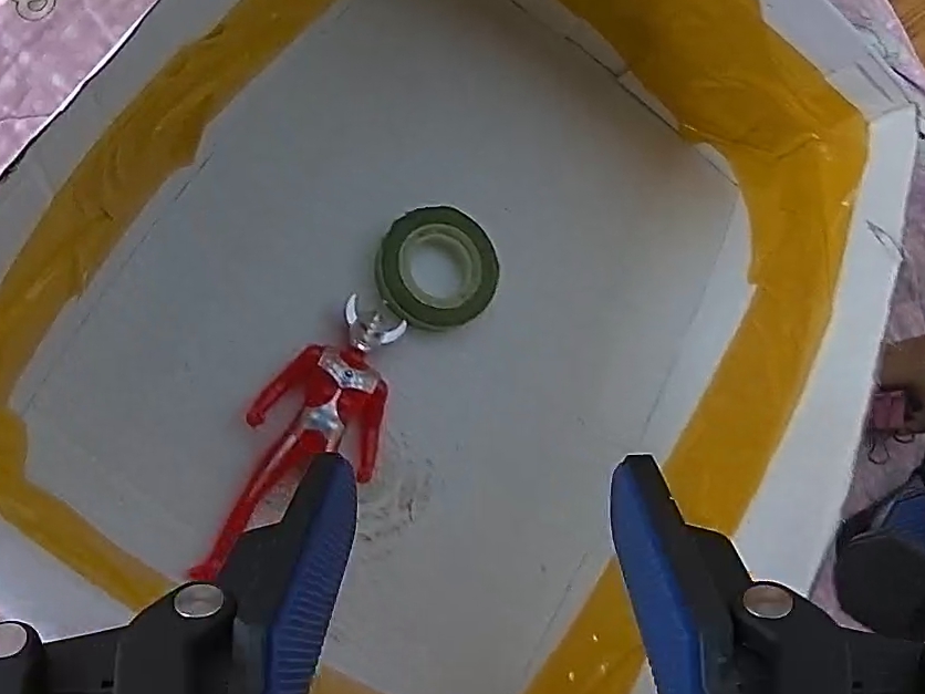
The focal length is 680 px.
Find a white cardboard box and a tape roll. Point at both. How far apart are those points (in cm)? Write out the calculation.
White cardboard box: at (447, 81), depth ≈ 28.7 cm
Tape roll: at (447, 230), depth ≈ 26.6 cm
Offset in the image plane ≈ 6.8 cm
Depth offset = 28.7 - 26.6 = 2.1 cm
Straight-line distance = √(offset in the image plane² + depth offset²) = √(6.8² + 2.1²) = 7.1 cm
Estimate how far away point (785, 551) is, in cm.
17.1
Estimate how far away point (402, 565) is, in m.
0.237
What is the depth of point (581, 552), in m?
0.264
